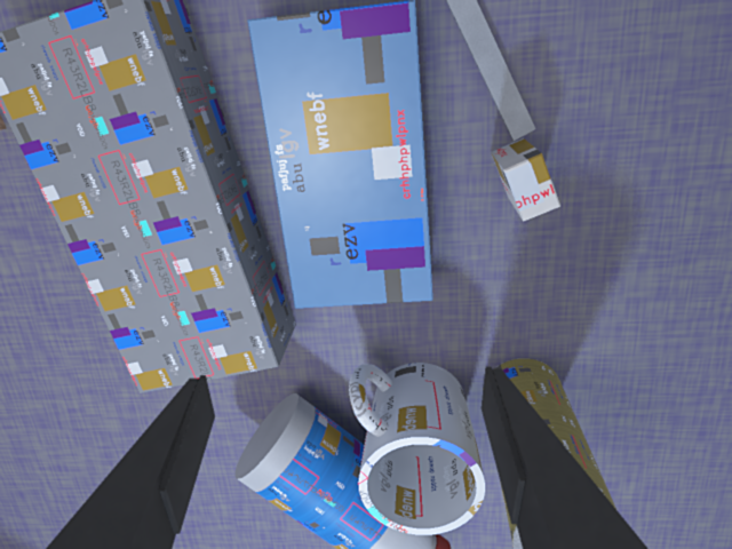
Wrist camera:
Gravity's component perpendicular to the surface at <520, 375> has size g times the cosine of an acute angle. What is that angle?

90°

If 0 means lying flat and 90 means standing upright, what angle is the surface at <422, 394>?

87°

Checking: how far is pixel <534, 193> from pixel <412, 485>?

0.204 m

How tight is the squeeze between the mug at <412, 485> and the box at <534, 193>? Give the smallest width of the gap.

0.123 m

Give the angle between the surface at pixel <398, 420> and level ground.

88°

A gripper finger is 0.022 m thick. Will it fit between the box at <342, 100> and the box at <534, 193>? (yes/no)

yes

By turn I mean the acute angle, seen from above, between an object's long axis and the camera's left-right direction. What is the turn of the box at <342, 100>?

84°

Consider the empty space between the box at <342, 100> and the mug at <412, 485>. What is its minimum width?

0.045 m

